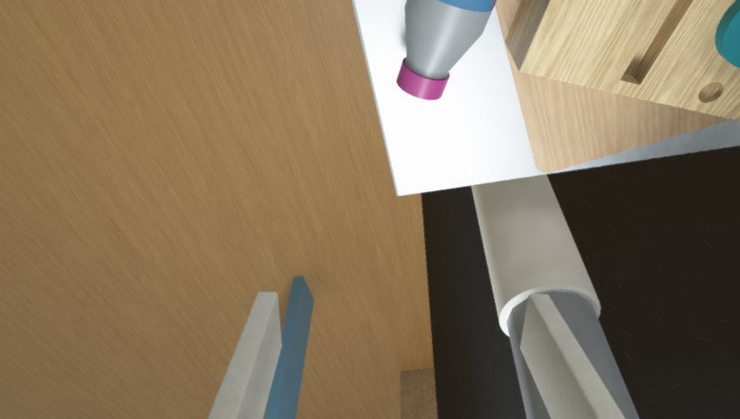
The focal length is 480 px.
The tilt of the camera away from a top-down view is 40 deg.
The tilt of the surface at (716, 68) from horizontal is 0 deg.
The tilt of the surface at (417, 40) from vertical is 45 deg.
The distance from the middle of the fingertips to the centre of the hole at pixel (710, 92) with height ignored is 17.5 centimetres.
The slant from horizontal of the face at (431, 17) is 27 deg.
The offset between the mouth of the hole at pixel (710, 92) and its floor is 0.4 centimetres.
